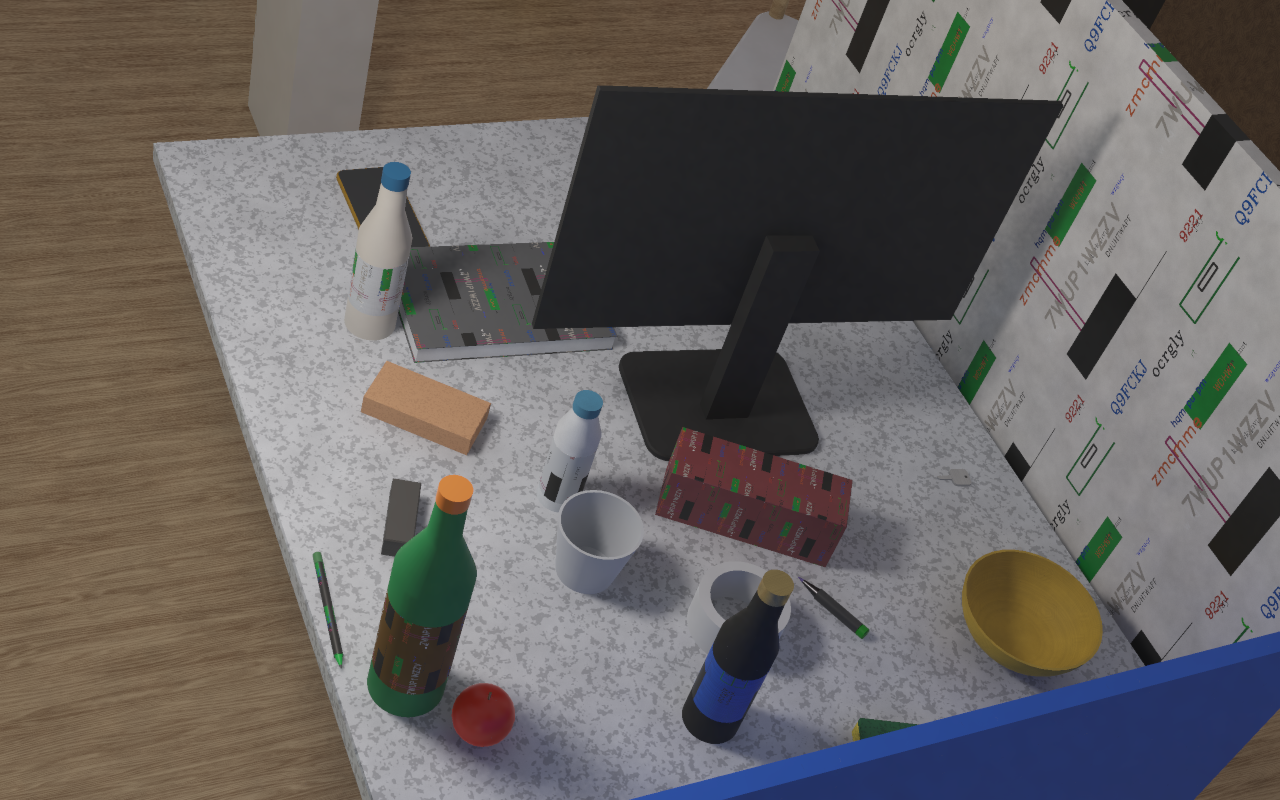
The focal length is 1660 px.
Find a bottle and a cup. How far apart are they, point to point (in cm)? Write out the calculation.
Bottle: pixel (381, 259), depth ≈ 183.4 cm
Cup: pixel (596, 535), depth ≈ 177.8 cm
Gap in the image plane ≈ 38.5 cm
Depth gap = 183.4 − 177.8 = 5.6 cm
Total distance = √(gap in the image plane² + depth gap²) = √(38.5² + 5.6²) = 38.9 cm
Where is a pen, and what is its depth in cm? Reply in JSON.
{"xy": [328, 607], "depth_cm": 164.7}
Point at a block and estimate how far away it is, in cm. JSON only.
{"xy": [400, 515], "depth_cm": 172.6}
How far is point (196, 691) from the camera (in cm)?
232.6
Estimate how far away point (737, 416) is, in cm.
196.8
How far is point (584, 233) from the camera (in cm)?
170.9
